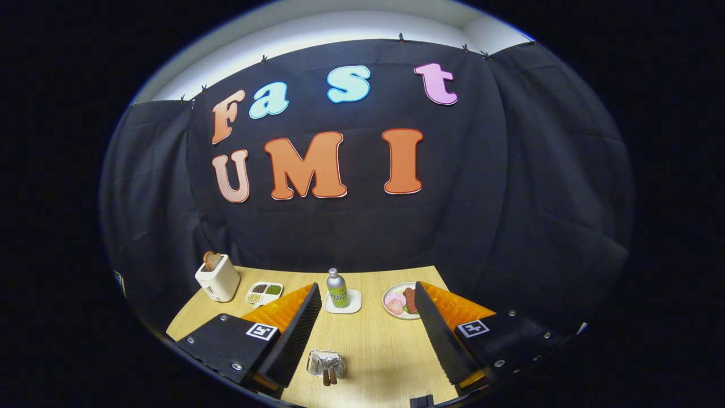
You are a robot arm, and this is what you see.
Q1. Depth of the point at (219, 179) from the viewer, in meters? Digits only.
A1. 0.734

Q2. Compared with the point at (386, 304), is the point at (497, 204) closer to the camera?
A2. no

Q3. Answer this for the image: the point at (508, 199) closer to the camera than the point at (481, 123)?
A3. no

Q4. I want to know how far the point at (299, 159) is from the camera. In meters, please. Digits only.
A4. 0.696

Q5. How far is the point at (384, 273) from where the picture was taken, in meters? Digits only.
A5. 0.758

